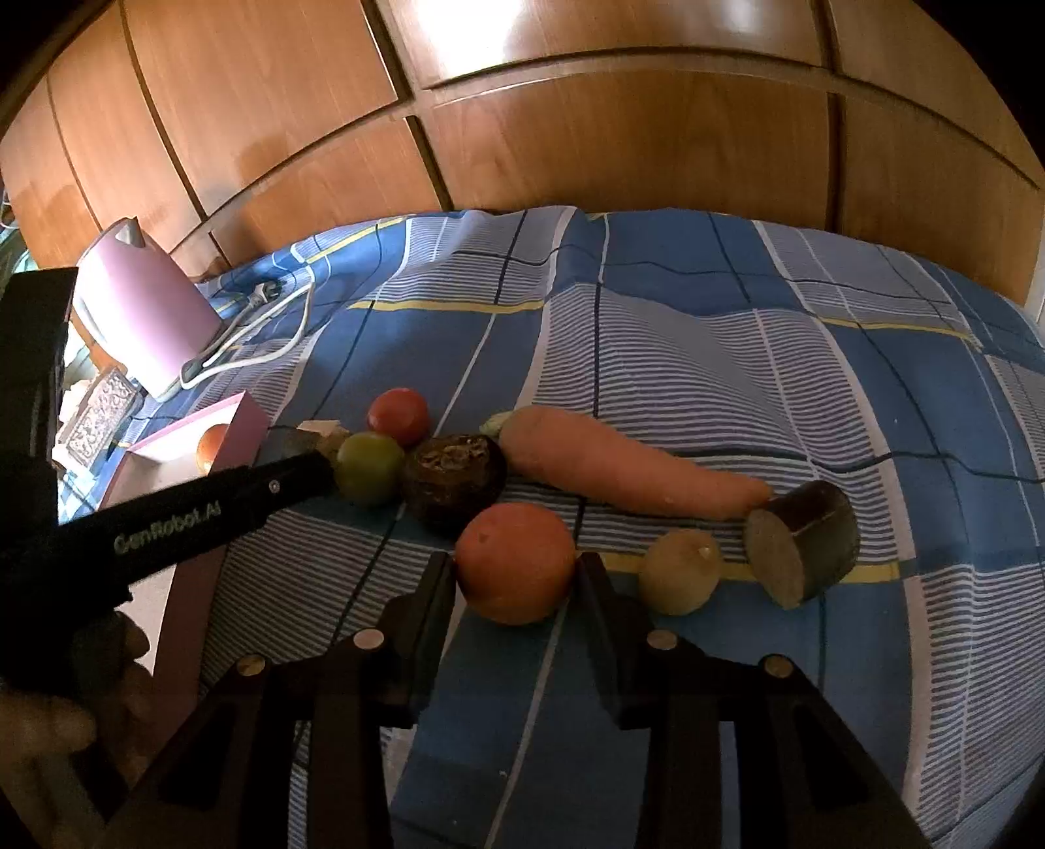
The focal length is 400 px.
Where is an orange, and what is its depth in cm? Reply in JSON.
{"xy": [514, 563], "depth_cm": 10.8}
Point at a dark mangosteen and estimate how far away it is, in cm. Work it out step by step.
Pixel: (454, 477)
Edges: (412, 513), (492, 440)
Span in the image = √((492 − 412)² + (513 − 440)²) = 108 px
True span ≈ 4.2 cm
Depth = focal length × true span ÷ span in the image = 400 × 4.2 ÷ 108 = 15.6 cm
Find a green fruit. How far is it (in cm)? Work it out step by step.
Pixel: (369, 467)
Edges: (360, 506), (374, 431)
Span in the image = √((374 − 360)² + (506 − 431)²) = 76 px
True span ≈ 3.2 cm
Depth = focal length × true span ÷ span in the image = 400 × 3.2 ÷ 76 = 16.8 cm
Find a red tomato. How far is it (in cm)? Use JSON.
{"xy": [399, 416], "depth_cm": 17.8}
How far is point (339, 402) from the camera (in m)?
0.230
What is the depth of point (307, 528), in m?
0.173
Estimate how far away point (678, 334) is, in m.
0.187
